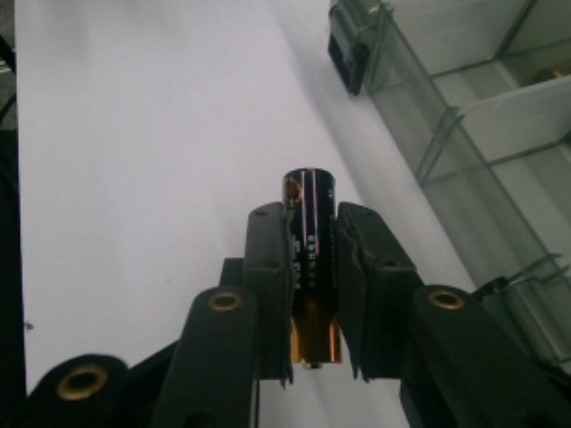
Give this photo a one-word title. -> Grip
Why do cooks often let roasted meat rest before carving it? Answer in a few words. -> To keep it juicy
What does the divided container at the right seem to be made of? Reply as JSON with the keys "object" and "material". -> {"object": "divided container", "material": "clear plastic"}
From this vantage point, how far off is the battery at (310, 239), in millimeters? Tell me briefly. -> Around 97 millimeters.
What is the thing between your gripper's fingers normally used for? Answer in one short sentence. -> It supplies electrical power to small devices.
